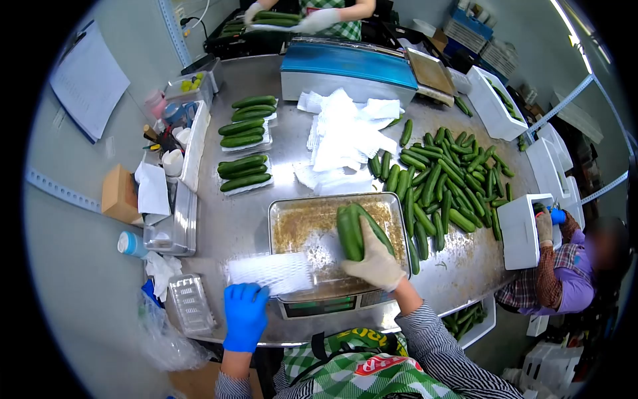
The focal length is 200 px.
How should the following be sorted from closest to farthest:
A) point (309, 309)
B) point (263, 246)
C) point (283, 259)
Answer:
point (283, 259) → point (309, 309) → point (263, 246)

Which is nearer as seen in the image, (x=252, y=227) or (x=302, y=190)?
(x=252, y=227)

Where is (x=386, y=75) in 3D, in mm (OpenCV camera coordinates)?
(190, -448, 607)

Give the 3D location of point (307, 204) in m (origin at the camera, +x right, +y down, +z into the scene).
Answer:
(-0.060, 0.006, 0.488)

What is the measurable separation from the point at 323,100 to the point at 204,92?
459mm

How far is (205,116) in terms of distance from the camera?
0.596 metres

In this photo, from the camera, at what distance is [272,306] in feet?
1.615

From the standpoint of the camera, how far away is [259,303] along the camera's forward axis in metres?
0.306

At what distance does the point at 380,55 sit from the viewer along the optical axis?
642 millimetres

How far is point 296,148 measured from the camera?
0.665 m

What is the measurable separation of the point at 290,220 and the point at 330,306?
23.8 cm

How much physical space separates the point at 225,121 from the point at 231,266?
0.633m

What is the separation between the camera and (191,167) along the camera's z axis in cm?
52.2

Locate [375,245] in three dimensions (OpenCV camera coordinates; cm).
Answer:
(8.0, 8.1, 37.1)

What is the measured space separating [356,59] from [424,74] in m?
0.435

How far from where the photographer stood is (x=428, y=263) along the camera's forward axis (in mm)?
600

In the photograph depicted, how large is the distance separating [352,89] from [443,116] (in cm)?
54.5

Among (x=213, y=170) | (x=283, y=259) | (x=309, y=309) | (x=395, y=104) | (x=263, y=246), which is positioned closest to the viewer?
(x=283, y=259)

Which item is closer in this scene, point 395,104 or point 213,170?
point 213,170

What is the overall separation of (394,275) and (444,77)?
103.7 cm

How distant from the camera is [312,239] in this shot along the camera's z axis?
1.537ft

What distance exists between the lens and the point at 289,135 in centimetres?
68.1

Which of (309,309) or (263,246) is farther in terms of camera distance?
(263,246)
